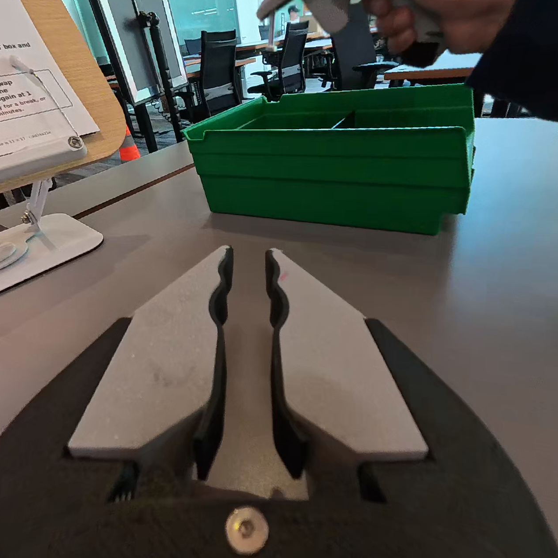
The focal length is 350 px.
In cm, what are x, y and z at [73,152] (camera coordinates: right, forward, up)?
(-19.5, 31.8, 11.8)

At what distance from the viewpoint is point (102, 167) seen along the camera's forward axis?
3320 millimetres

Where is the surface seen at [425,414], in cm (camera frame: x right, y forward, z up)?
(2.8, 7.2, -2.7)

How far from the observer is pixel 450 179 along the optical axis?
1.039ft

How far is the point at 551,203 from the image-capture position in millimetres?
398

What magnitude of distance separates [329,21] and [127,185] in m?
0.411

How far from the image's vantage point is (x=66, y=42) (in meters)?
0.345

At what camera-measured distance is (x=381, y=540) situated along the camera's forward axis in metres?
0.050

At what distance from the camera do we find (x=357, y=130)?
0.315 m

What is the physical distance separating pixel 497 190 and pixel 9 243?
0.578 m

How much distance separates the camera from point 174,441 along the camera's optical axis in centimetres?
6.5

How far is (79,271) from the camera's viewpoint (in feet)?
1.174

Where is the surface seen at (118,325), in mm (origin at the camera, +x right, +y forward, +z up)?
(-42, 88, -12)

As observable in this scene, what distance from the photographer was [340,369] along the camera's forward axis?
8.1cm
